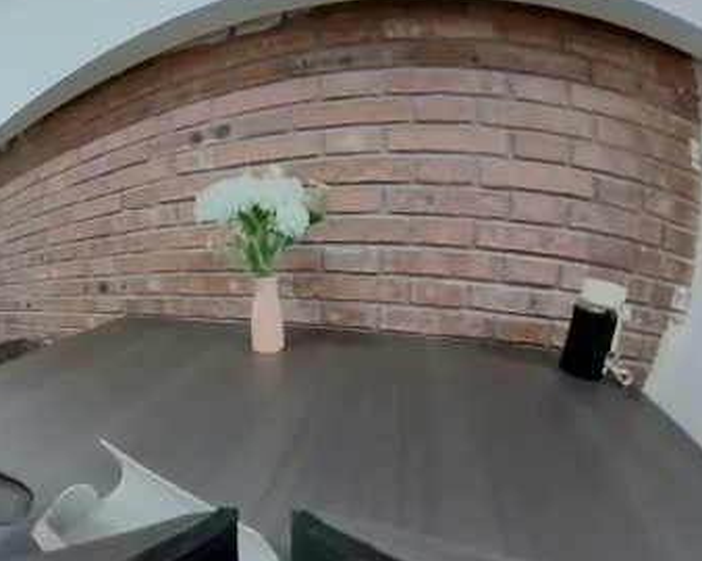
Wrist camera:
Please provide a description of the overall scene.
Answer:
A dark surface stands in front of a red brick wall, with a pale pink vase of white flowers and greenery placed near the wall. A black container with a whitish top and a light-coloured cord or strap stands towards the right. Two dark gripper fingers appear at the bottom edge, with a curved white object at the lower left.
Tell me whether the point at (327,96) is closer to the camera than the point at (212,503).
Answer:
No
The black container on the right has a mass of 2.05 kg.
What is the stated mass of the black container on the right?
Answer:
The stated mass of the black container is 2.05 kg.
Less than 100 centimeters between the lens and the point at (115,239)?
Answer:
Yes
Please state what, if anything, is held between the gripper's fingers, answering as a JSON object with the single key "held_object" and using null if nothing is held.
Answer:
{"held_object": null}
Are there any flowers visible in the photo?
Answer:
Yes, there are flowers visible in the photo.
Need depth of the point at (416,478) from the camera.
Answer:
24.3 centimeters
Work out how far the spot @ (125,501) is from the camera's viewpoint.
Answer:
16.0 centimeters
